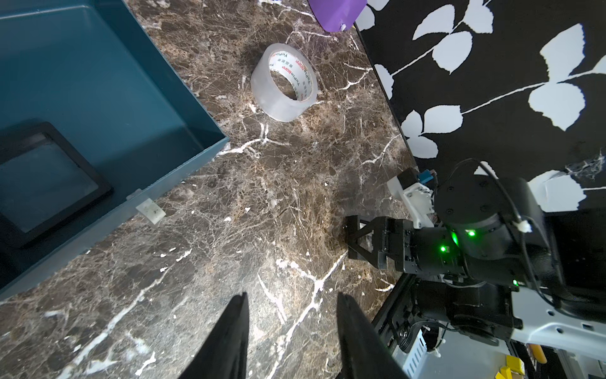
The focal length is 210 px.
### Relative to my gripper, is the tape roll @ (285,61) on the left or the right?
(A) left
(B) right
(A) left

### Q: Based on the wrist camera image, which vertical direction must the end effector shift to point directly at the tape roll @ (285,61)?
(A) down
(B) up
(B) up

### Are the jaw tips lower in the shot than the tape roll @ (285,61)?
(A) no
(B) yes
(B) yes

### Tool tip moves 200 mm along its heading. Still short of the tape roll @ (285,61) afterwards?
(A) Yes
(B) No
(A) Yes

